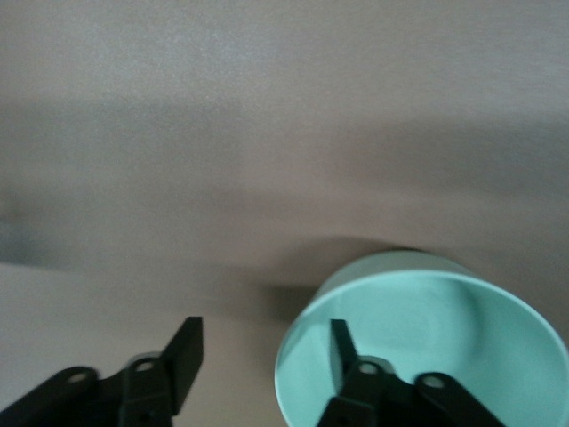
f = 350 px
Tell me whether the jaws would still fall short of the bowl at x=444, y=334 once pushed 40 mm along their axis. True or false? false
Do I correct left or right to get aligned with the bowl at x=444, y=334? right
